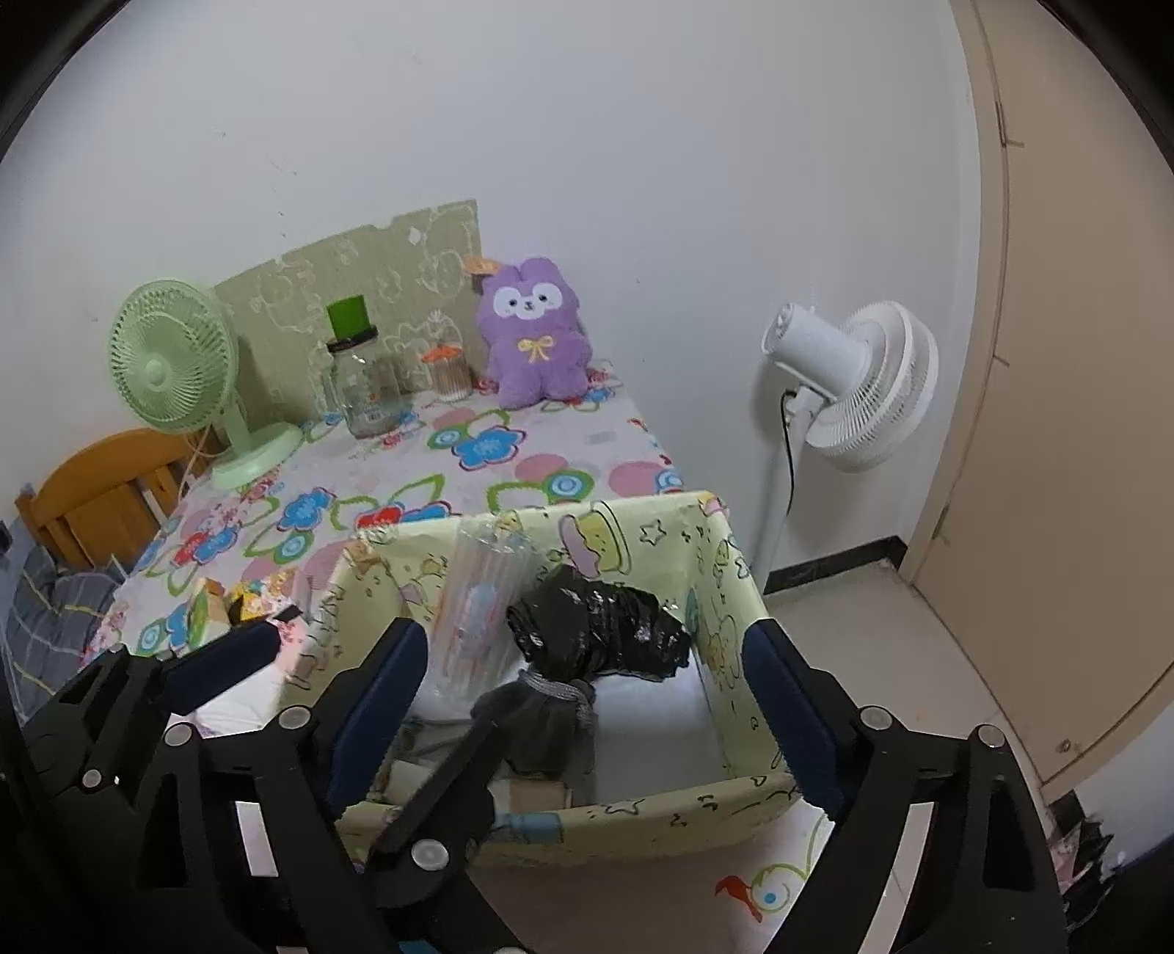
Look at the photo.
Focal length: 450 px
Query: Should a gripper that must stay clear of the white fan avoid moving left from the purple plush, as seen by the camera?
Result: No
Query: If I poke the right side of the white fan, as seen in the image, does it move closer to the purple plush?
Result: Yes
